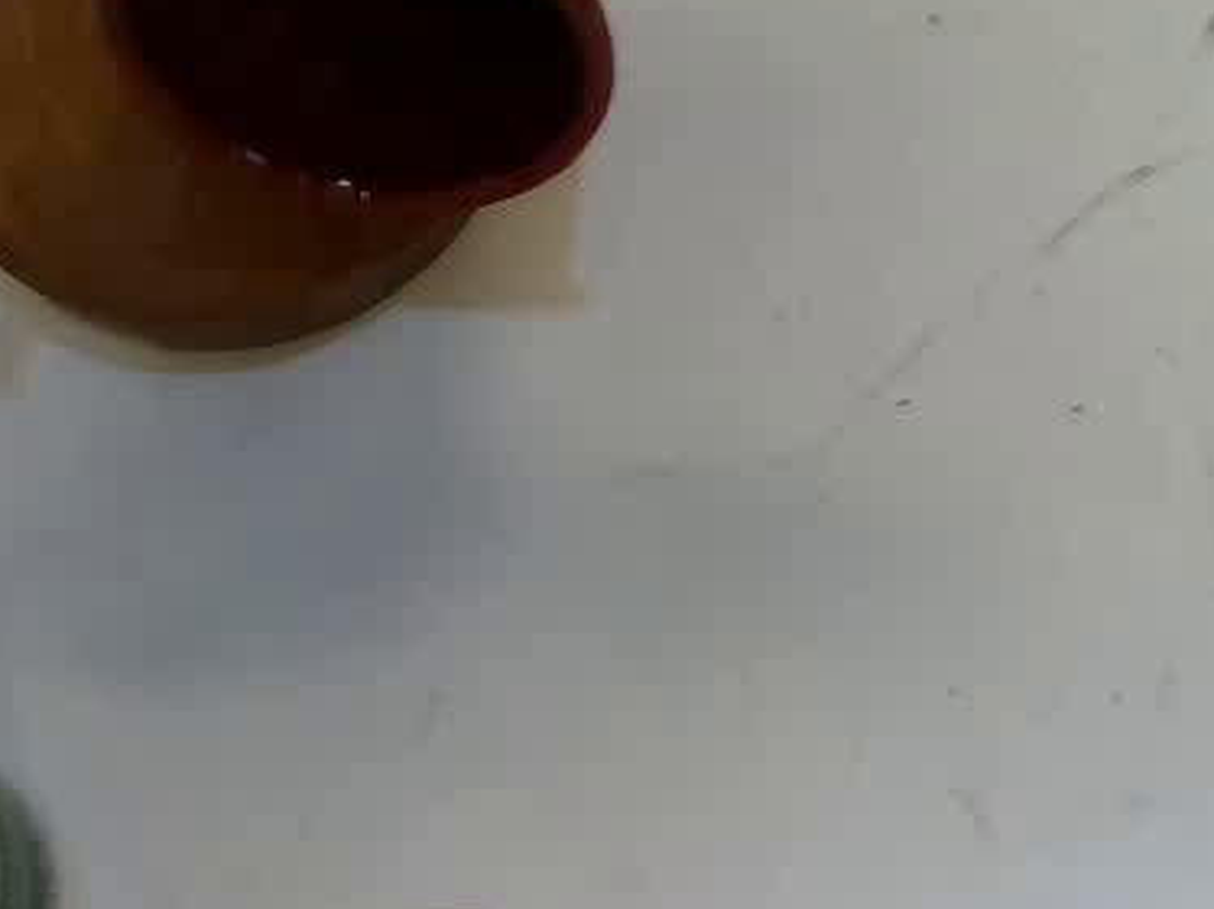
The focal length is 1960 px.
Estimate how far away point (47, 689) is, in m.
0.440
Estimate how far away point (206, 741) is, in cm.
43.0
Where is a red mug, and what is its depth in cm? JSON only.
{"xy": [374, 30], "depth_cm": 41.8}
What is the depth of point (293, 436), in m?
0.451
